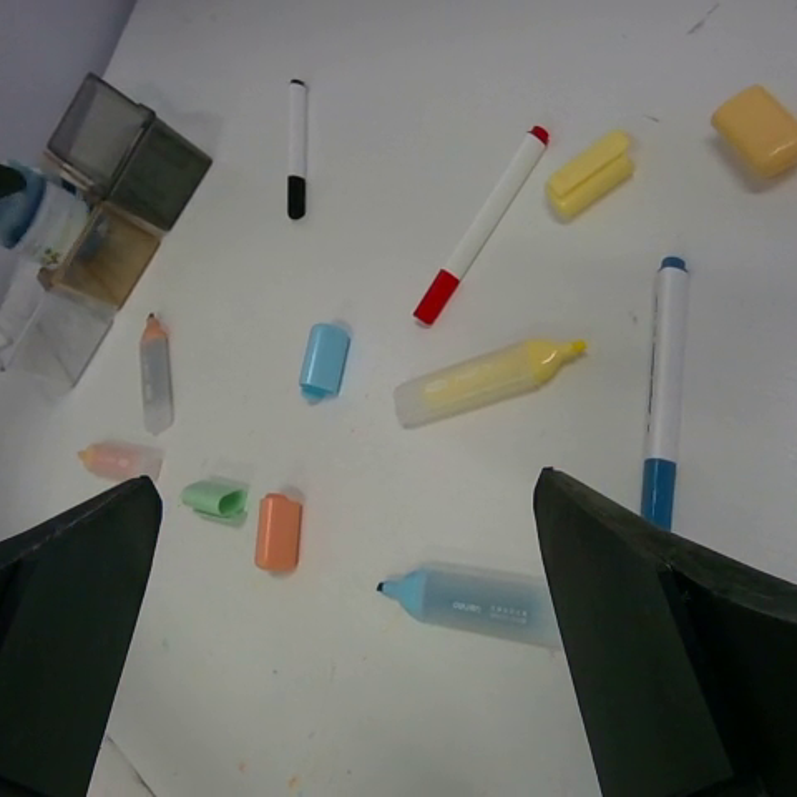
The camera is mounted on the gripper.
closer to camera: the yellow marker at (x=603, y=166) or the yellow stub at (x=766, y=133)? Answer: the yellow stub
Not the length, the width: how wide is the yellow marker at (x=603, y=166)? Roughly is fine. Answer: 23mm
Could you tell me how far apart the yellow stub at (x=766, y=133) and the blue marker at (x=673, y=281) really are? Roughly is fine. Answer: 69mm
